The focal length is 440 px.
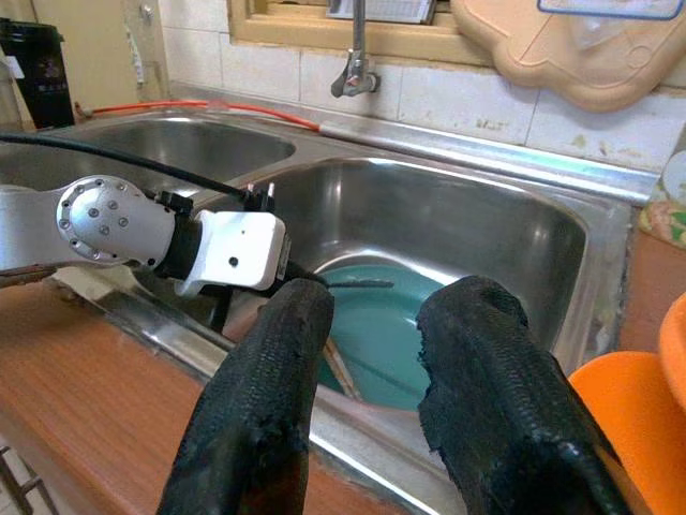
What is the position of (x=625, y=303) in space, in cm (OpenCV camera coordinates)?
(20.5, 3.6, 31.2)

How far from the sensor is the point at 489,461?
66 millimetres

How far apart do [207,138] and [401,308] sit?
19.23 inches

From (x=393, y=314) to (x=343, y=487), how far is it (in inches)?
10.61

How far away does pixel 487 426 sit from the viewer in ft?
0.221

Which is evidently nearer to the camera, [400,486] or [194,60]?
[400,486]

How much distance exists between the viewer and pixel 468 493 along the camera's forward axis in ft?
0.237

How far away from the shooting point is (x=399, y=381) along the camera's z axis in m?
0.386

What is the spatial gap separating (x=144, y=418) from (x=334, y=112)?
58.1cm

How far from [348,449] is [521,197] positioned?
378mm

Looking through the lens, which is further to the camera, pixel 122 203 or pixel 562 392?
pixel 122 203

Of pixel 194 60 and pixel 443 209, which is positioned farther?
pixel 194 60

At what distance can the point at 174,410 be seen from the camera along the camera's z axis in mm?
221

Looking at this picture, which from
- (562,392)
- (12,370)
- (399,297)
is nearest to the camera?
(562,392)

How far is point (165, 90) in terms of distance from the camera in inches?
33.47

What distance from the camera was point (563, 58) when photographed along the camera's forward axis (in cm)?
48.0

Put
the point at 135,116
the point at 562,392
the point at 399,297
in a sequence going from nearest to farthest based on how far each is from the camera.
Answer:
1. the point at 562,392
2. the point at 399,297
3. the point at 135,116

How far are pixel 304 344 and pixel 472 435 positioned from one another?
0.105 ft

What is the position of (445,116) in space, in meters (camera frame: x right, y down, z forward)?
(0.142, -0.191, 0.600)

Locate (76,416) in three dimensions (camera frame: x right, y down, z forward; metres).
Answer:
(-0.134, 0.082, 0.216)

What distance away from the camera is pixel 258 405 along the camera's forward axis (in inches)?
2.42

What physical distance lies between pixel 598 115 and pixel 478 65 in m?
0.159

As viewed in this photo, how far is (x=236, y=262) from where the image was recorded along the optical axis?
279mm
